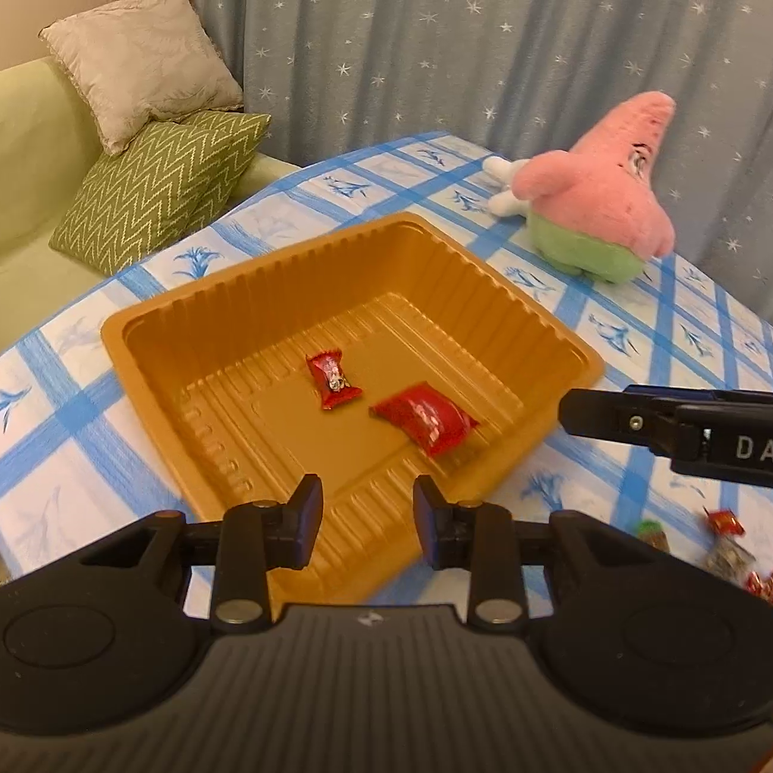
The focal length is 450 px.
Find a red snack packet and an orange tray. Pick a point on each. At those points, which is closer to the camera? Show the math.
Red snack packet: at (435, 422), depth ≈ 27.3 cm
Orange tray: at (214, 374), depth ≈ 30.4 cm
Comparison: 27.3 < 30.4
Closer: red snack packet
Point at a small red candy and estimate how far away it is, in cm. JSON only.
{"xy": [723, 521], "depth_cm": 26.9}
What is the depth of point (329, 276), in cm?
33.7
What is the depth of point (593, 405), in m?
0.155
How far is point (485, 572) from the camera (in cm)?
7.1
